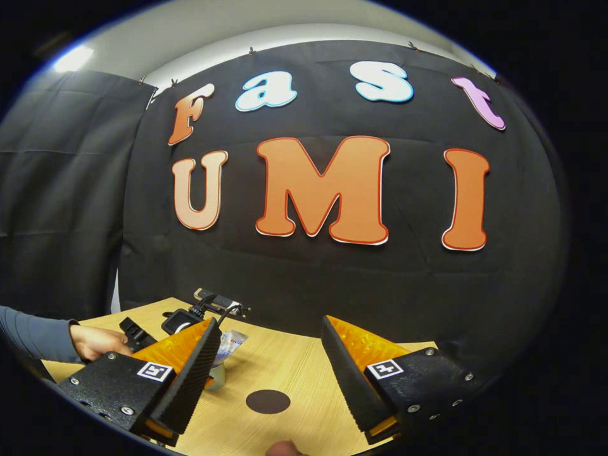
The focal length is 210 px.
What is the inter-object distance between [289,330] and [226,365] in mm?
262

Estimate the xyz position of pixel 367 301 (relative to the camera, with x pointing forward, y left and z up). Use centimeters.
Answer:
(51.5, -18.5, -22.6)

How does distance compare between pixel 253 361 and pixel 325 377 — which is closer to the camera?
pixel 325 377

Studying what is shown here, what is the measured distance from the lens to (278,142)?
535 mm

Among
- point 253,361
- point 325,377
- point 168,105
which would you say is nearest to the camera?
point 325,377

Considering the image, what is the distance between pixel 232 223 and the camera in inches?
23.95

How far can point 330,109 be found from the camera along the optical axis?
48.9 cm

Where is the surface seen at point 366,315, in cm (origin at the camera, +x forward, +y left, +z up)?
(52.1, -19.1, -27.9)

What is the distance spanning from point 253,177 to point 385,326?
0.64m

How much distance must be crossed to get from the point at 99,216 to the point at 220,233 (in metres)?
0.62

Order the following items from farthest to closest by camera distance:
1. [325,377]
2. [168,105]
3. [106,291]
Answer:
[168,105], [106,291], [325,377]

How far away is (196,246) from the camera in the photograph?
0.67 m

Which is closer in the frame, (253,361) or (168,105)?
(253,361)

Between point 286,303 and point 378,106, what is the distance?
0.72 m

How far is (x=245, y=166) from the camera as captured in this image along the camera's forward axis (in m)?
0.58

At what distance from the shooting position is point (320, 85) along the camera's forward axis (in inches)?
19.37

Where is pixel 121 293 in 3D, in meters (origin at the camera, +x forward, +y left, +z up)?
(0.657, 0.899, -0.381)

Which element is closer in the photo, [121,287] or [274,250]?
[274,250]

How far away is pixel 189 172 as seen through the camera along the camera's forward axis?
66.1 cm

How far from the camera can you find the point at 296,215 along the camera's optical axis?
1.763 feet

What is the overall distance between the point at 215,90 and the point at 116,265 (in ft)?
3.46

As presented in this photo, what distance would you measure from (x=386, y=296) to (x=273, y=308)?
14.01 inches

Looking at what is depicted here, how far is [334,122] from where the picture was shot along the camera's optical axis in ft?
1.61
